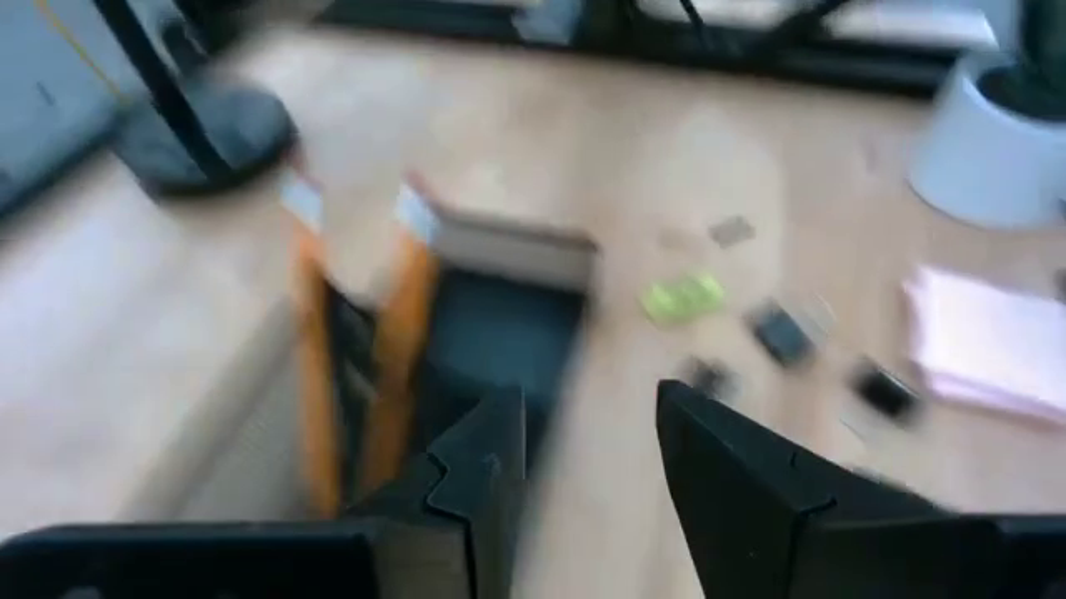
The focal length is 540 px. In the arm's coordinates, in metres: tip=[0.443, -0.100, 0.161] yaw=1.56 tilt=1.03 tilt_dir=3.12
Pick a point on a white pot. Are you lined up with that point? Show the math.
White pot: at (990, 158)
Spot straight below the gripper: (554, 584)
Gap right in the picture ≈ 0.268 m
Gap up in the picture ≈ 0.224 m
Picture right, in the arm's axes = (cos(yaw), sin(yaw)) = (cos(1.56), sin(1.56)) = (0.011, 1.000)
Picture up, in the arm's axes = (-sin(yaw), cos(yaw)) = (-1.000, 0.011)
Move = gap right × picture right + gap up × picture up = 0.268 × (0.011, 1.000) + 0.224 × (-1.000, 0.011) = (-0.221, 0.270) m
New position = tip + move = (0.443, -0.100) + (-0.221, 0.270) = (0.222, 0.170) m
Distance to move = √((-0.221)² + 0.270²) = 0.349 m
Lined up (within 0.02 m)? 0.349 ≥ 0.02, so no
